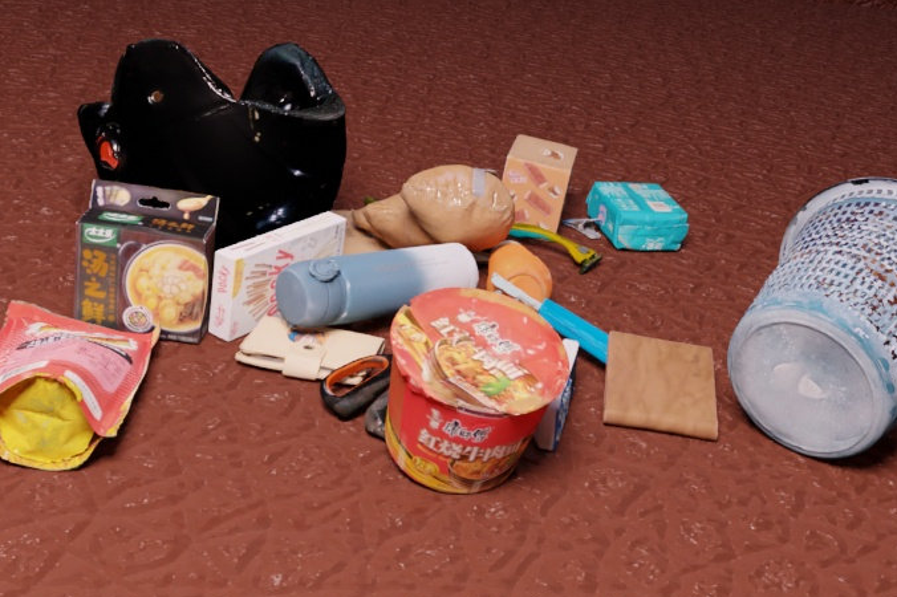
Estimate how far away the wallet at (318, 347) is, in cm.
108.2
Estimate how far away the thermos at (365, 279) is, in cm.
114.8
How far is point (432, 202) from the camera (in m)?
1.259
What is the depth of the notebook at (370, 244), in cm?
137.9
